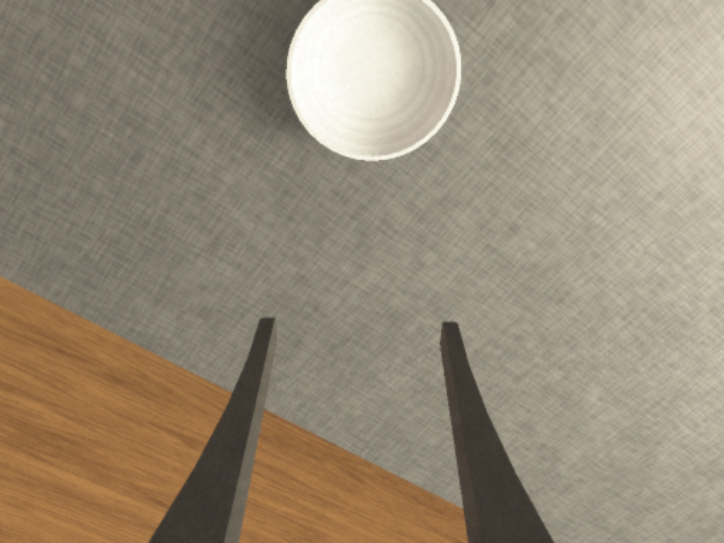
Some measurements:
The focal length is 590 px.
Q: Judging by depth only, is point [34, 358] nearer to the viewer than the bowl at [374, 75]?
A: No
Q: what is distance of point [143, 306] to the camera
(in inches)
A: About 20.2 inches
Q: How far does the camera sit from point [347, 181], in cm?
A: About 46.4 centimetres
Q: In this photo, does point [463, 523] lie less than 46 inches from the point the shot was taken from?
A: No
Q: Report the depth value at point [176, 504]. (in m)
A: About 0.106 metres
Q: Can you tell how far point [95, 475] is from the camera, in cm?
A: About 179.6 centimetres
